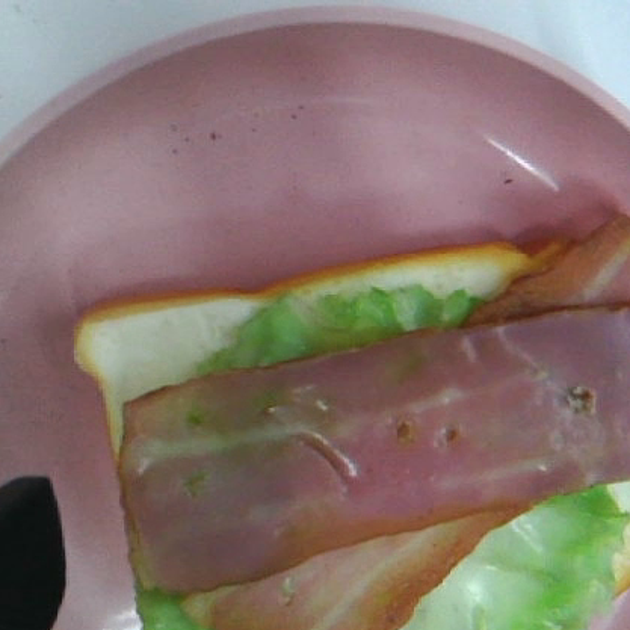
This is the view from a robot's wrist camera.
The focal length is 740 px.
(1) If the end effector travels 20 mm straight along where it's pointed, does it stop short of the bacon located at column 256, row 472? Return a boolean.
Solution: True
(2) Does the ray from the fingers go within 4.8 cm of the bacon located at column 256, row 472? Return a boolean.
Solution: True
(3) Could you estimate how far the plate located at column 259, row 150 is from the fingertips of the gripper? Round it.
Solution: The plate located at column 259, row 150 lies roughly 9 cm from the fingertips.
